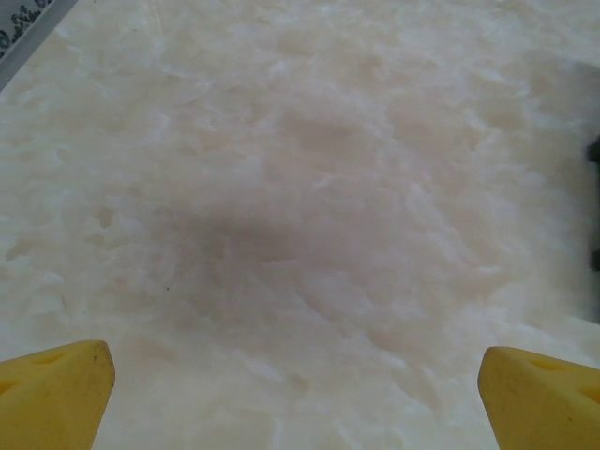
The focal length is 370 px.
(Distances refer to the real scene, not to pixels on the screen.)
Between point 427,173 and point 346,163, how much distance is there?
5.7cm

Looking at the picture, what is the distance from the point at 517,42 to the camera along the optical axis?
32.7 cm

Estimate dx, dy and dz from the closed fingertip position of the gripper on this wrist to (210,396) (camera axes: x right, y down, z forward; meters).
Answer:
(-0.043, 0.050, 0.091)

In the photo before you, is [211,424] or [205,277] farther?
[205,277]

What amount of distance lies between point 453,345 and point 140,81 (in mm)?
273

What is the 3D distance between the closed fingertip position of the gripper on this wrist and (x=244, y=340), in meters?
0.111

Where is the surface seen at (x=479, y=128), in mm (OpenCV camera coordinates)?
(141, -75, 278)

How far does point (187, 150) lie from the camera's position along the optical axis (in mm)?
245

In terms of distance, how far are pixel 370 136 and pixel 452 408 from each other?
179mm

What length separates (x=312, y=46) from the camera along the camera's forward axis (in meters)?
0.300

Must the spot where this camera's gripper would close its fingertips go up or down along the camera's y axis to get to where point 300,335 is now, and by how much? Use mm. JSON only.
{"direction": "down", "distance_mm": 24}

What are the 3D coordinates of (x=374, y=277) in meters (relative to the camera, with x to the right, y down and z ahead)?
(0.048, 0.030, 0.220)

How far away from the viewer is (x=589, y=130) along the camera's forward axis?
289mm

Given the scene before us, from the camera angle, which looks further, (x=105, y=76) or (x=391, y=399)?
(x=105, y=76)

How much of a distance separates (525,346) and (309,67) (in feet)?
0.793

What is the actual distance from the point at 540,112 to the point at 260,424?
0.307 meters

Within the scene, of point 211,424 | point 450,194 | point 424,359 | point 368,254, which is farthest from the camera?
point 450,194

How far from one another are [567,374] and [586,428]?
0.046ft

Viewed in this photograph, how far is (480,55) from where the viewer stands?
314 mm

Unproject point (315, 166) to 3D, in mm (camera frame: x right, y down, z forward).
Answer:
(15, -42, 249)

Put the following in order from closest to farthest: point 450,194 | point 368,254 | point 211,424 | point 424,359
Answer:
point 211,424 < point 424,359 < point 368,254 < point 450,194

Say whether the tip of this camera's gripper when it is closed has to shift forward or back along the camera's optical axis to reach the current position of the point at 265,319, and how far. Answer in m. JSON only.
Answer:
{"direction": "forward", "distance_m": 0.110}

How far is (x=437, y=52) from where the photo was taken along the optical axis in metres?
0.311

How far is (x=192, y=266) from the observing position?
212 millimetres

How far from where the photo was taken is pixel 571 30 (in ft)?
1.120

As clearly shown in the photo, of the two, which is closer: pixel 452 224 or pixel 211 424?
pixel 211 424

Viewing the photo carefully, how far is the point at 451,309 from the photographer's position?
0.216 m
